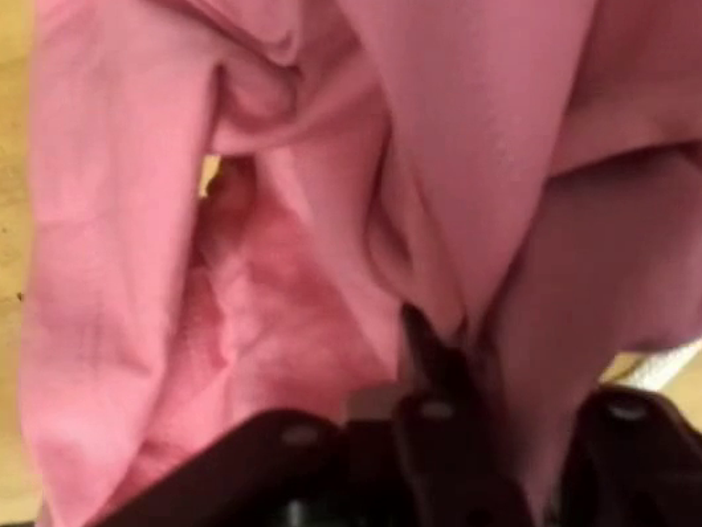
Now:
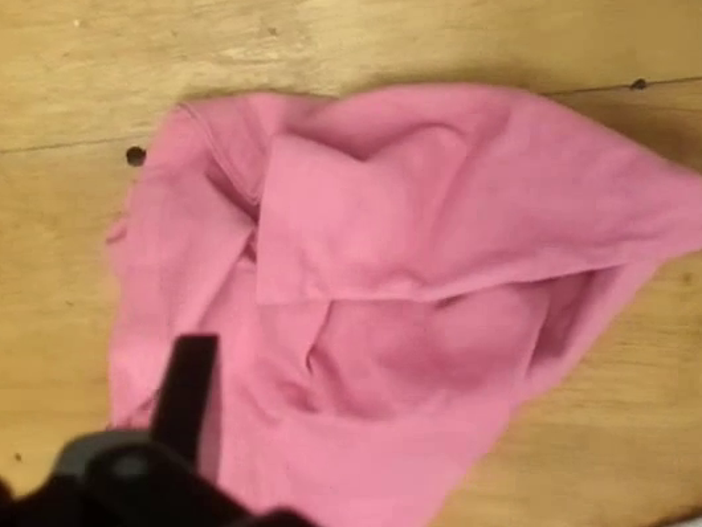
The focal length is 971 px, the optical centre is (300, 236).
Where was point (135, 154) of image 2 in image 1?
out of view
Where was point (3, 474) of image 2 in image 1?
out of view
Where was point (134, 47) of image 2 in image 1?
out of view
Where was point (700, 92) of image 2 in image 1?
out of view
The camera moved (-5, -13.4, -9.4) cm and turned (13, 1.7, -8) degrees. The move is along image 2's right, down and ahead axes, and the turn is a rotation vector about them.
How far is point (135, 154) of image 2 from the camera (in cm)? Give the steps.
Same point in image 1: out of view, so can't triangulate
Depth ≈ 44.5 cm
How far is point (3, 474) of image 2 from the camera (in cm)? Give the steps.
Same point in image 1: out of view, so can't triangulate
Depth ≈ 51.3 cm
